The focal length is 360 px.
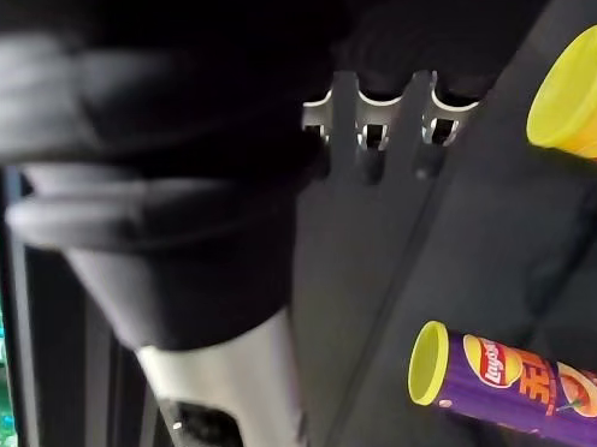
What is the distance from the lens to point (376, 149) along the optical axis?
0.163m

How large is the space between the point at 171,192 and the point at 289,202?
1.9 centimetres

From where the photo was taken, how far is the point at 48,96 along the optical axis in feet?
0.159

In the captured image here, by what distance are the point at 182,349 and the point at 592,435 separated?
1.066ft

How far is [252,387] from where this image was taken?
68 millimetres

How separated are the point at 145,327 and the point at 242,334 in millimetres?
17

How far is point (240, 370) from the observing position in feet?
0.218

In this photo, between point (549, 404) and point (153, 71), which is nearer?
point (153, 71)

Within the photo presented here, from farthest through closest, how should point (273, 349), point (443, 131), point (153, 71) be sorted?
point (443, 131) > point (273, 349) > point (153, 71)

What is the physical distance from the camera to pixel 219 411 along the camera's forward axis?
0.068 meters

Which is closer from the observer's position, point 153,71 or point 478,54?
point 153,71

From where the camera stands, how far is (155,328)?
0.063 meters

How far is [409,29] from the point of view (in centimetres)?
7.0

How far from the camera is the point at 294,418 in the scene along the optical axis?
0.248 feet

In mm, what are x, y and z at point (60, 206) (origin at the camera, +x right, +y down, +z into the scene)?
(-34, -2, 54)

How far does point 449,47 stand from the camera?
7.7 cm

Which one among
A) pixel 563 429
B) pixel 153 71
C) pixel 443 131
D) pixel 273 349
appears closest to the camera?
pixel 153 71

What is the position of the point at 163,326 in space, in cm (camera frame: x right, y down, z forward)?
(-2.3, 1.8, 6.2)

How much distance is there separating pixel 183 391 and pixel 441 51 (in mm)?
86

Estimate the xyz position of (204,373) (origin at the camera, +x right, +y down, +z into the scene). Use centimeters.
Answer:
(-1.7, 2.7, 6.6)

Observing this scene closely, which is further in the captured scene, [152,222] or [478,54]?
[478,54]

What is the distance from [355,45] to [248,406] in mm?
73
